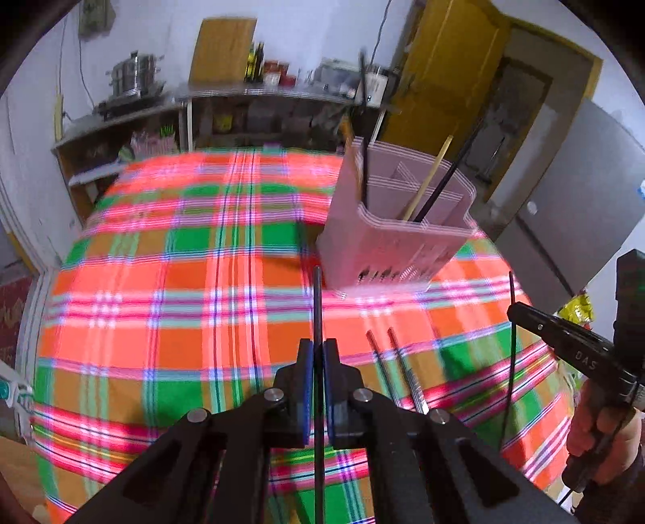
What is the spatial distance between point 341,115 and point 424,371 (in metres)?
1.640

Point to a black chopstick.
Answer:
(318, 300)

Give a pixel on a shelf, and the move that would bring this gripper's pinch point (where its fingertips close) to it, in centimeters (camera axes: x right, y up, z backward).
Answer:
(258, 93), offset (-27.8, 88.6, -72.3)

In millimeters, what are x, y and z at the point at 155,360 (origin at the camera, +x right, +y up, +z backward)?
(-151, -72, -182)

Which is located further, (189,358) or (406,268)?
(406,268)

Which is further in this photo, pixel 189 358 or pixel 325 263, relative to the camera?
pixel 325 263

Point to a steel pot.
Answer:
(134, 74)

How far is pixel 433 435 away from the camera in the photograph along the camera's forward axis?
0.057 m

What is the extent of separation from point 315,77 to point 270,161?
4.163ft

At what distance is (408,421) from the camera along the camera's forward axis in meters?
0.069

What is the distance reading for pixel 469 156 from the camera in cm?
274.6

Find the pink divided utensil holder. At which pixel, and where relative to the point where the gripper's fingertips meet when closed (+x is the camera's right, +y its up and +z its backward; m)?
(386, 246), offset (0.062, 0.068, -0.091)

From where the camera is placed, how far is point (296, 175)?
0.416m

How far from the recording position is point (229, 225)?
293mm

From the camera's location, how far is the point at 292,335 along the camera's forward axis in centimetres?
23.2

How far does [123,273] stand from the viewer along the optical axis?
0.725 ft

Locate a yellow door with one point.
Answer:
[448,72]

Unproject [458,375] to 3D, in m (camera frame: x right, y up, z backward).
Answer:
(0.161, -0.109, -0.241)

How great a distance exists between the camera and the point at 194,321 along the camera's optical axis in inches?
8.47

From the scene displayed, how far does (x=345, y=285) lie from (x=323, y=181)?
0.239 metres

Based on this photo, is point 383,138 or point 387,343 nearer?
point 387,343

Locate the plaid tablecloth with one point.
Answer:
(181,282)

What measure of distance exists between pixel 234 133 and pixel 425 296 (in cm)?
144.8
